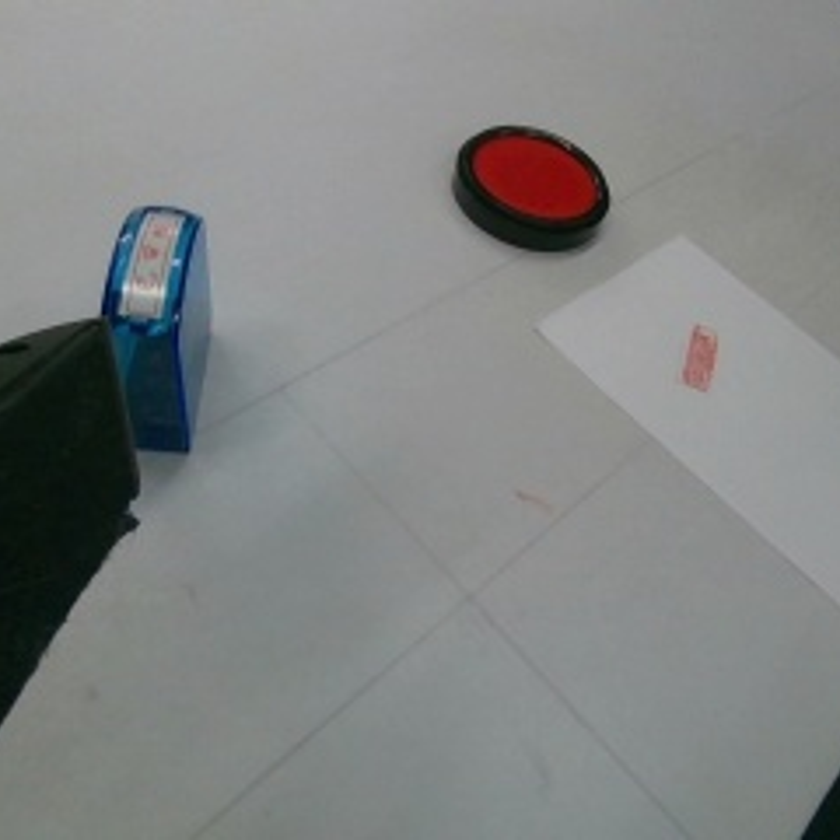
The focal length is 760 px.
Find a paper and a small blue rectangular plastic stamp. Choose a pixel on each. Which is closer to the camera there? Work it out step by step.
Paper: at (743, 393), depth ≈ 30.0 cm
Small blue rectangular plastic stamp: at (155, 302), depth ≈ 19.0 cm
Depths: 19.0 < 30.0
Closer to the camera: small blue rectangular plastic stamp
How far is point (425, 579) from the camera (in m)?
0.224
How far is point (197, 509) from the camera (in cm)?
22.0
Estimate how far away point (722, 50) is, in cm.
46.6
